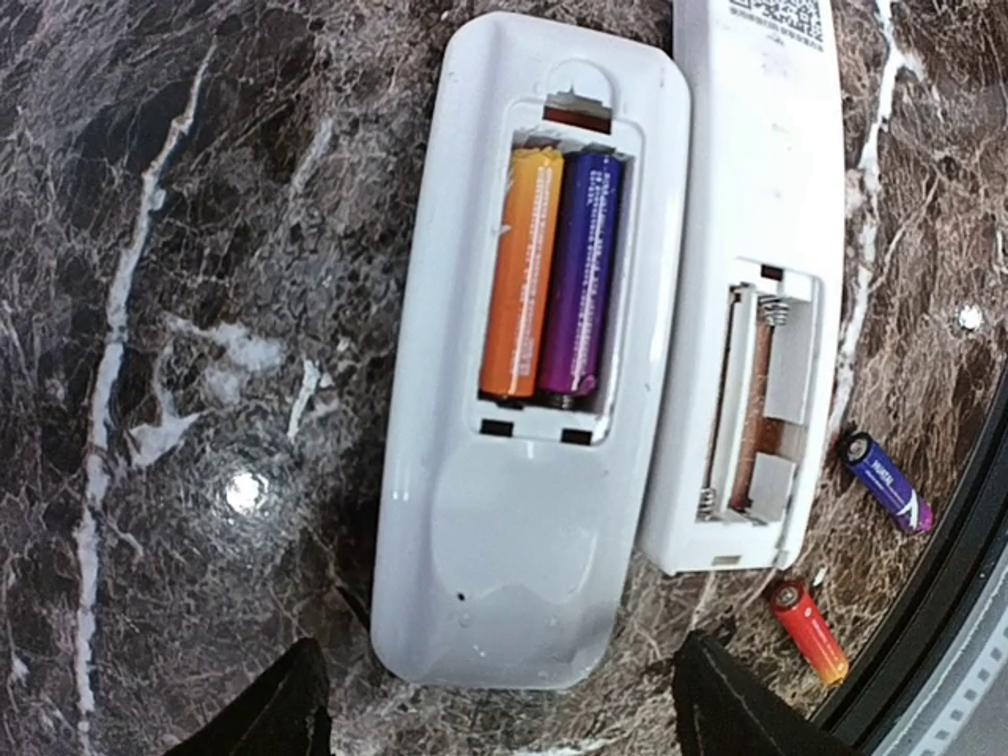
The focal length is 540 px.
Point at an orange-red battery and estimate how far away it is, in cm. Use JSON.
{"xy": [793, 605], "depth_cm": 11.3}
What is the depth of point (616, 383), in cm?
8.9
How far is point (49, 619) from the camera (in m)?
0.099
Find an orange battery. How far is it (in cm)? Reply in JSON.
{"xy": [523, 252], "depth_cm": 8.7}
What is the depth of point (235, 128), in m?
0.096
